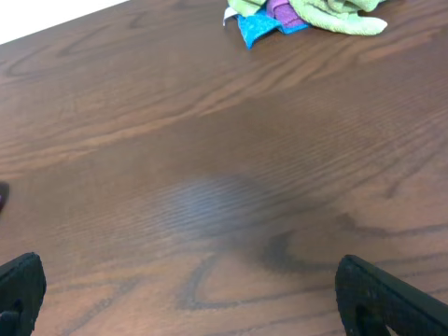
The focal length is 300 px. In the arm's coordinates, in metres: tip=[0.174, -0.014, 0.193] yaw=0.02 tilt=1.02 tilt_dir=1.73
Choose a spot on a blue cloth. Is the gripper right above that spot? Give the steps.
Blue cloth: pixel (256, 24)
Where the gripper would land: (235, 332)
Error right in the picture: about 0.063 m
Error up in the picture: about 0.398 m
Picture right, in the arm's axes = (cos(yaw), sin(yaw)) = (cos(0.02), sin(0.02)) = (1.000, 0.020)
Picture up, in the arm's axes = (-sin(yaw), cos(yaw)) = (-0.020, 1.000)
Move = error right * picture right + error up * picture up = 0.063 * (1.000, 0.020) + 0.398 * (-0.020, 1.000) = (0.055, 0.399) m
Target = tip + move = (0.174, -0.014) + (0.055, 0.399) = (0.229, 0.385) m
Length of the move = sqrt(0.055^2 + 0.399^2) = 0.403 m
Lined up (within 0.02 m)? 0.403 >= 0.02, so no
